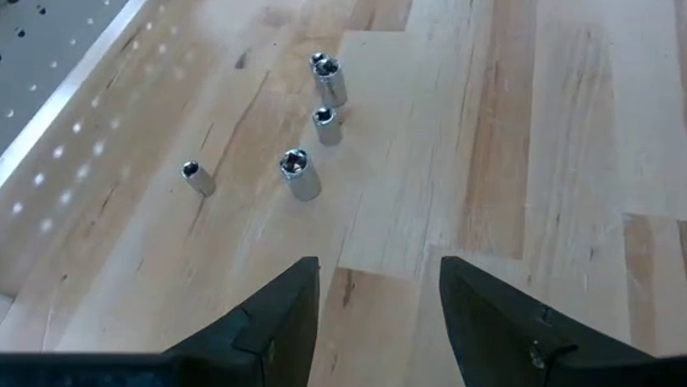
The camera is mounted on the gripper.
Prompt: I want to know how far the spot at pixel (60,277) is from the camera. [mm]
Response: About 224 millimetres.

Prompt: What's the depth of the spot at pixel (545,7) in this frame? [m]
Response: It's about 0.27 metres away.

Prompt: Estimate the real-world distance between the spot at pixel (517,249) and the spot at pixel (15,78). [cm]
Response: About 34 centimetres, straight-line.

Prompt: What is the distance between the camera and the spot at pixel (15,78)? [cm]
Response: About 28 centimetres.

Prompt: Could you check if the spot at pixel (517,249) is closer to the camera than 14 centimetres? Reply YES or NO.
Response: NO

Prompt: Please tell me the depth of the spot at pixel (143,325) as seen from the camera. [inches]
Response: The depth is 8 inches.

